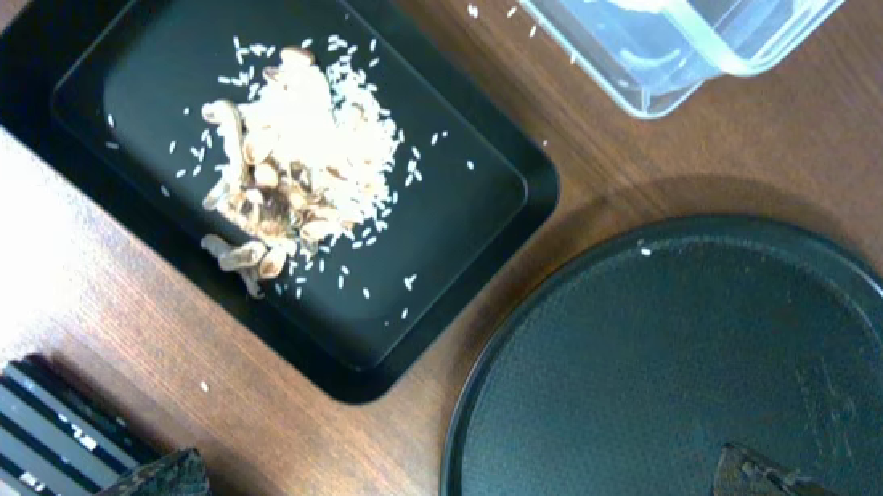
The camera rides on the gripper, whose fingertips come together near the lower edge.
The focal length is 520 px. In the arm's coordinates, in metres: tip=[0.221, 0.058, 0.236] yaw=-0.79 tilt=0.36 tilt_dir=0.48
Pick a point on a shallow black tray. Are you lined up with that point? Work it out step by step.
Shallow black tray: pixel (90, 58)
Where the gripper would land: (421, 300)
Gap right in the picture ≈ -0.194 m
Gap up in the picture ≈ 0.143 m
Picture right, in the arm's axes = (cos(yaw), sin(yaw)) = (cos(-0.79), sin(-0.79)) = (0.704, -0.710)
Picture up, in the arm's axes = (-sin(yaw), cos(yaw)) = (0.710, 0.704)
Move = gap right · picture right + gap up · picture up = -0.194 · (0.704, -0.710) + 0.143 · (0.710, 0.704) = (-0.035, 0.238) m
Goal = tip + move = (0.221, 0.058) + (-0.035, 0.238) = (0.186, 0.296) m
Distance to move = √((-0.035)² + 0.238²) = 0.241 m
Lined up (within 0.02 m)? 0.241 ≥ 0.02, so no
